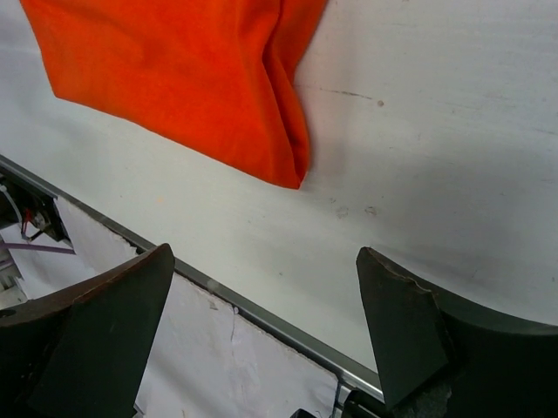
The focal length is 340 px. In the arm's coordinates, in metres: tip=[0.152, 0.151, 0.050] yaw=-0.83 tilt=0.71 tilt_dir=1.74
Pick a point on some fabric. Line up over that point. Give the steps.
Fabric: pixel (198, 71)
Going straight down, the gripper lands at: (313, 214)
Gap right in the image ≈ -0.055 m
Gap up in the image ≈ 0.067 m
Image right, in the arm's axes = (cos(yaw), sin(yaw)) = (cos(-0.83), sin(-0.83)) = (0.675, -0.738)
Image up, in the arm's axes = (-sin(yaw), cos(yaw)) = (0.738, 0.675)
Move = gap right × image right + gap up × image up = -0.055 × (0.675, -0.738) + 0.067 × (0.738, 0.675) = (0.012, 0.086) m
New position = tip + move = (0.152, 0.151) + (0.012, 0.086) = (0.164, 0.237) m
Length of the move = √(0.012² + 0.086²) = 0.087 m
Lined up already (within 0.02 m)? 0.087 ≥ 0.02, so no
